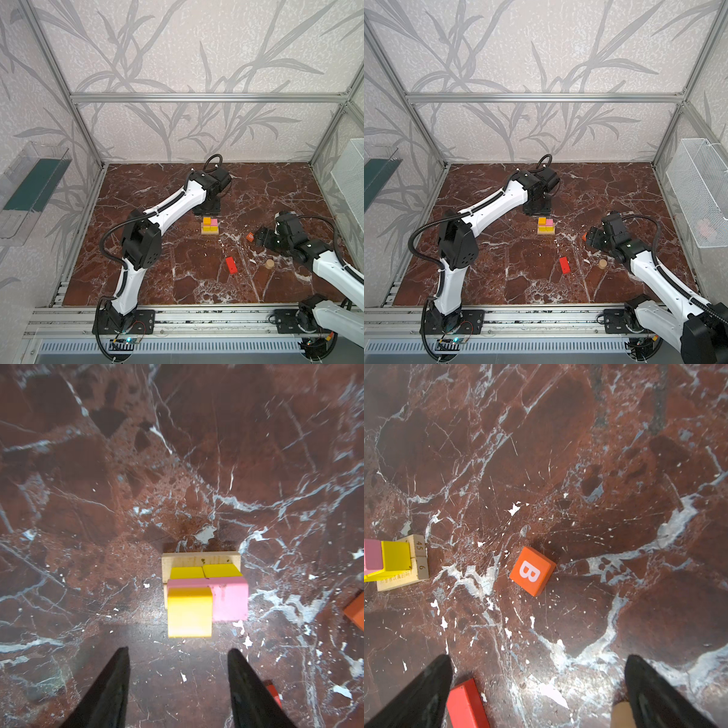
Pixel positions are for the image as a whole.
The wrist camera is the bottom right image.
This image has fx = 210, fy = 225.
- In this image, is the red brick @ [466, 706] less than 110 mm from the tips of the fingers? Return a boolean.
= false
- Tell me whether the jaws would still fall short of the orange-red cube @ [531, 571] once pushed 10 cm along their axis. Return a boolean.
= false
